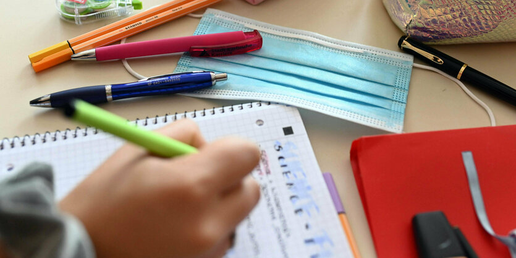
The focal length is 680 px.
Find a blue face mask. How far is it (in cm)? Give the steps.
Position in the image: (308, 73)
Endpoints: (183, 55), (406, 94)
Apparent span = sqrt((406 - 183)^2 + (94 - 55)^2) = 226 px
Actual span: about 16.9 cm
Distance = focal length * actual span / apparent span = 680 * 16.9 / 226 = 50.8 cm
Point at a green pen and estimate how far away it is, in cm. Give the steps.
Position in the image: (126, 129)
Endpoints: (67, 106), (196, 151)
Apparent span = sqrt((196 - 67)^2 + (151 - 106)^2) = 137 px
Actual span: about 7.0 cm
Distance = focal length * actual span / apparent span = 680 * 7.0 / 137 = 34.7 cm
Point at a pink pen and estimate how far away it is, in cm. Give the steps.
Position in the image: (179, 45)
Endpoints: (71, 56), (261, 39)
Apparent span = sqrt((261 - 71)^2 + (56 - 39)^2) = 191 px
Actual span: about 14.4 cm
Distance = focal length * actual span / apparent span = 680 * 14.4 / 191 = 51.3 cm
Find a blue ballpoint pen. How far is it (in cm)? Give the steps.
Position in the image: (131, 88)
Endpoints: (29, 103), (226, 75)
Apparent span = sqrt((226 - 29)^2 + (103 - 75)^2) = 199 px
Actual span: about 14.1 cm
Distance = focal length * actual span / apparent span = 680 * 14.1 / 199 = 48.2 cm
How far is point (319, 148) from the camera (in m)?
0.466
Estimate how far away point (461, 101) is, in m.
0.499
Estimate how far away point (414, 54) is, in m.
0.523
